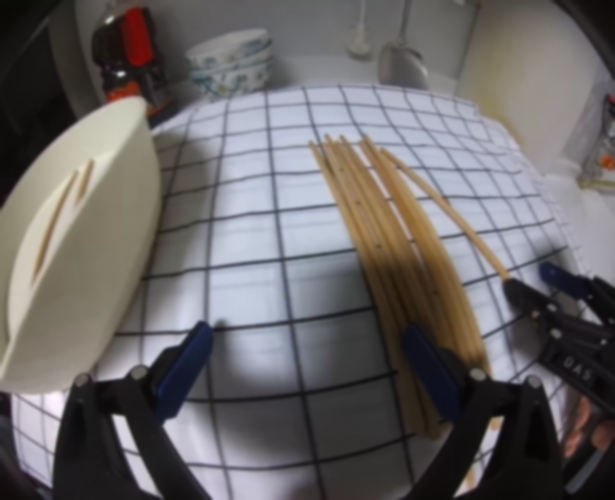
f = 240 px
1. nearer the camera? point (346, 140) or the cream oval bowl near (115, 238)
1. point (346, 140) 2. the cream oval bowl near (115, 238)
2
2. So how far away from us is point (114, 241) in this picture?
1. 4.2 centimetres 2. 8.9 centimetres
2
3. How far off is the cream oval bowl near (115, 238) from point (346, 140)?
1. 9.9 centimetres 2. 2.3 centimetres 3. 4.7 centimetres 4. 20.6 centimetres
4
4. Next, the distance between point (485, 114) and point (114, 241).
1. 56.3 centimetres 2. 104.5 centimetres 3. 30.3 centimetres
1
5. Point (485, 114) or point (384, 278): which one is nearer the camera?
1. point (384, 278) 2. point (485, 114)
1
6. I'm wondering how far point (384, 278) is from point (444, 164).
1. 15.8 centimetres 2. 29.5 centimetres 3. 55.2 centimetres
1
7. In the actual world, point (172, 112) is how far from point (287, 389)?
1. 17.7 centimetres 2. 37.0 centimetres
2
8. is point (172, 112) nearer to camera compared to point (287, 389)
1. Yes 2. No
2
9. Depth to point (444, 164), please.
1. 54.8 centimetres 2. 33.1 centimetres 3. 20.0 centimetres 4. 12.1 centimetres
3
